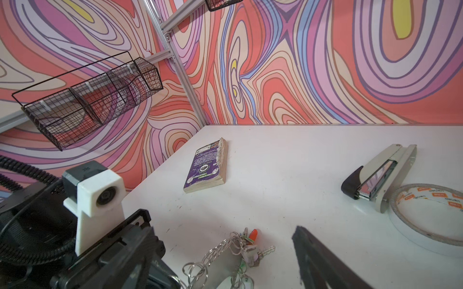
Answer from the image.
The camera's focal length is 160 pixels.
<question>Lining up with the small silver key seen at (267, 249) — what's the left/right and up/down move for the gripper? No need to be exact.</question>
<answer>right 8 centimeters and down 20 centimeters</answer>
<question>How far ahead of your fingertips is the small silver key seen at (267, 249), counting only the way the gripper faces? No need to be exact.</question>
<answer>11 centimeters</answer>
